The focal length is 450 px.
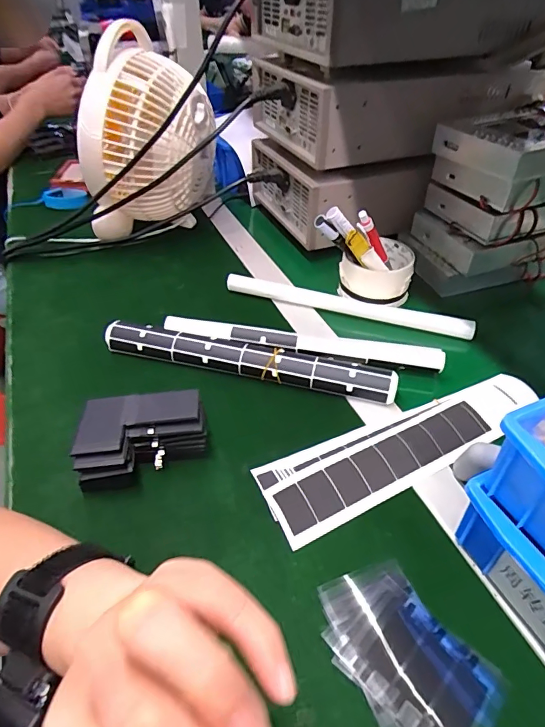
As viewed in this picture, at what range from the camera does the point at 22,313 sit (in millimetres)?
526

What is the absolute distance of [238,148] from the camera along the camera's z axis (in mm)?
804

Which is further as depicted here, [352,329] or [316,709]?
[352,329]

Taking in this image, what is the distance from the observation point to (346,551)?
1.069 feet

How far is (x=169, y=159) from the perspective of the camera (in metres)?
0.572

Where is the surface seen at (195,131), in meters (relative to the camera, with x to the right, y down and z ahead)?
(-0.102, -0.308, 0.601)

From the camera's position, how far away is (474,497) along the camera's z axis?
0.288 m

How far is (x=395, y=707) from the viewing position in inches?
10.11

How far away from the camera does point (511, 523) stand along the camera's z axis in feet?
0.891

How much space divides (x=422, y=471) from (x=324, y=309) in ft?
0.809

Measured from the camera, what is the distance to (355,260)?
52.6cm

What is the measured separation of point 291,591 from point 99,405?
0.687ft

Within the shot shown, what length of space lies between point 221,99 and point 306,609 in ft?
4.294

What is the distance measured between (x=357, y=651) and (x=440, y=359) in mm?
276

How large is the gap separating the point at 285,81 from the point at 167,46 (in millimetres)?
218

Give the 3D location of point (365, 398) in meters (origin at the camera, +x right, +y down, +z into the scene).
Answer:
(0.087, 0.033, 0.426)

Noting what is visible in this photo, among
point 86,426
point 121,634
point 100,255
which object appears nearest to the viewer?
point 121,634

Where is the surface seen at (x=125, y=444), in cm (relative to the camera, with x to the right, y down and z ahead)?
(-11.4, 6.3, 35.1)

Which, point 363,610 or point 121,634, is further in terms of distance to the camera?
point 363,610

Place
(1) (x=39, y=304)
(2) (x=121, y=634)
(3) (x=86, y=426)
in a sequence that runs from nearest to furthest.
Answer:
1. (2) (x=121, y=634)
2. (3) (x=86, y=426)
3. (1) (x=39, y=304)

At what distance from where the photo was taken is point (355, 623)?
0.288m

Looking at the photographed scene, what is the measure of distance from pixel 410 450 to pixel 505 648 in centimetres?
14.8
